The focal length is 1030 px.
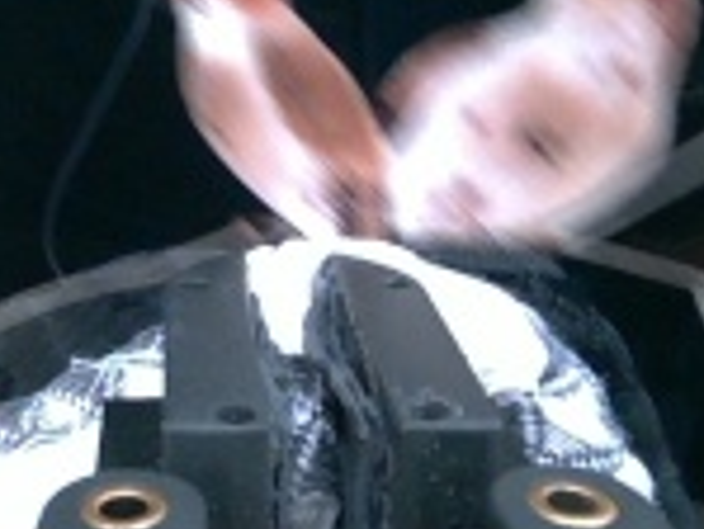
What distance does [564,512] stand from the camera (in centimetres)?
7.3

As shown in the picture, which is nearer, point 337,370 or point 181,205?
point 337,370

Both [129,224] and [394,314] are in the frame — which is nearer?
[394,314]

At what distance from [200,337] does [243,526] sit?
18 mm

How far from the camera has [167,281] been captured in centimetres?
11.9

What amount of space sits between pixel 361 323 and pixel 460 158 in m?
0.03

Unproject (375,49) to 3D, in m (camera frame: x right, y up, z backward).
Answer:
(0.002, 0.021, -0.103)

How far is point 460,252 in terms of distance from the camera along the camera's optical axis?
0.09 meters

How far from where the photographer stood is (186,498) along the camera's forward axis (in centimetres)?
6.8

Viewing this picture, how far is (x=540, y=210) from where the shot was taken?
105 mm

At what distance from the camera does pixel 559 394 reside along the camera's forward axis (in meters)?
0.09

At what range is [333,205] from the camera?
10.7 centimetres

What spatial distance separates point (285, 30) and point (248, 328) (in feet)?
0.11

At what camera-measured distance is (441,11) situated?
100 millimetres

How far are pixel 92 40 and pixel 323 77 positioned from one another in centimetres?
2.9

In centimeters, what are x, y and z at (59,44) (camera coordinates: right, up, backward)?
(-3.4, 2.6, -11.6)

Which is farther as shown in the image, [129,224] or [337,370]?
[129,224]

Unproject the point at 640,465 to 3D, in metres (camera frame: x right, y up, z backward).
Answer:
(0.024, -0.017, -0.092)

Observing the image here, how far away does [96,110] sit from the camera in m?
0.12

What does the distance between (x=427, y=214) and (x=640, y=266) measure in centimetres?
2.2

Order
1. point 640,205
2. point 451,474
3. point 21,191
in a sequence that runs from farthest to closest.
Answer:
point 21,191 → point 640,205 → point 451,474

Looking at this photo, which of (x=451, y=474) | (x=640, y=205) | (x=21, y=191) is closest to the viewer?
(x=451, y=474)
